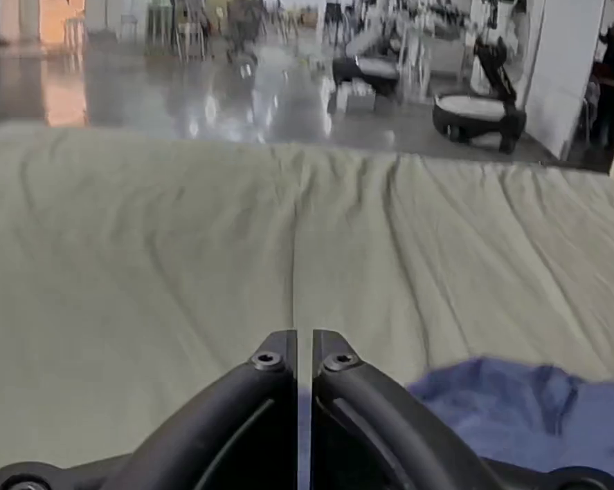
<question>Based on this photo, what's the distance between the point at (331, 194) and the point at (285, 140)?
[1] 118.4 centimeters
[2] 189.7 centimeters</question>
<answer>2</answer>
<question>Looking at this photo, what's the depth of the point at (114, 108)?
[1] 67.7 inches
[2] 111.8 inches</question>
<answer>2</answer>
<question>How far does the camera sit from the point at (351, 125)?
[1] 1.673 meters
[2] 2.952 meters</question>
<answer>2</answer>
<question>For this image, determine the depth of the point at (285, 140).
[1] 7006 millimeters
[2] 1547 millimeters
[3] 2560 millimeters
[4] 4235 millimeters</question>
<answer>3</answer>
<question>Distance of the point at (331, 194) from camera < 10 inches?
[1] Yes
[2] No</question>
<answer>2</answer>
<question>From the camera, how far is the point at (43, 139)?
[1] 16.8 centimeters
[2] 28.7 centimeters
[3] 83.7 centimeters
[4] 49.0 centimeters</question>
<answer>3</answer>
